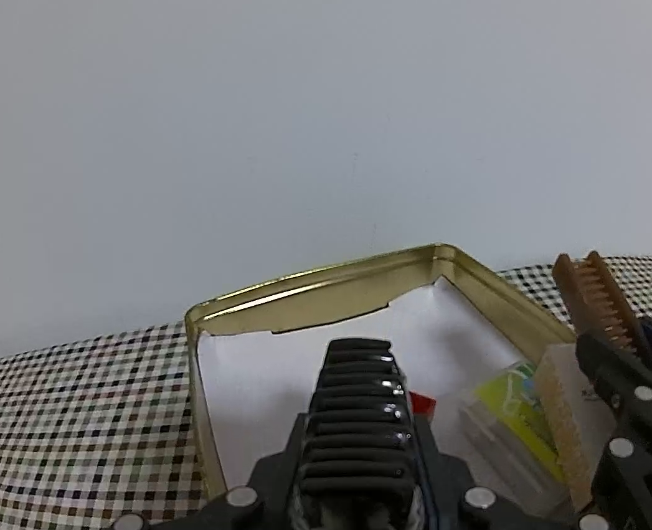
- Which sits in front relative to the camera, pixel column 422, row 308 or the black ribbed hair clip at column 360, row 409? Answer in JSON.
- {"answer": "black ribbed hair clip at column 360, row 409"}
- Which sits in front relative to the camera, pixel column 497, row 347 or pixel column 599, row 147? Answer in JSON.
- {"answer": "pixel column 497, row 347"}
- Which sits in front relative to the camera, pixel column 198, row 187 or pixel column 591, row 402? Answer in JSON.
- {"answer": "pixel column 591, row 402"}
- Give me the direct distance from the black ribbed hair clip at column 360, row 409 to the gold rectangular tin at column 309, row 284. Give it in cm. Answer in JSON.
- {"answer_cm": 17.6}
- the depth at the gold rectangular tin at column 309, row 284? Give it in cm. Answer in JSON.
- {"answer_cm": 26.7}
